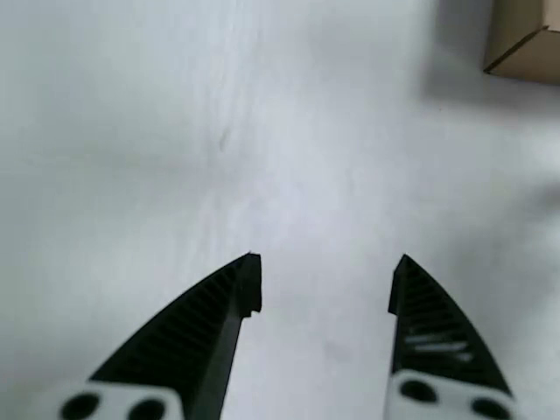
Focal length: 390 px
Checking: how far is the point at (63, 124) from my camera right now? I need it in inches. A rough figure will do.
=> 9 inches.
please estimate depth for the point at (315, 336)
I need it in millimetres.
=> 214 millimetres.
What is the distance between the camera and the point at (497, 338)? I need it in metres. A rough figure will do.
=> 0.21 metres.
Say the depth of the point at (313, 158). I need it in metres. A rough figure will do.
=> 0.22 metres.
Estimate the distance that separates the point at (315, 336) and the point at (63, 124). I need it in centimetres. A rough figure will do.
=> 19 centimetres.
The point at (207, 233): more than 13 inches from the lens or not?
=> No.
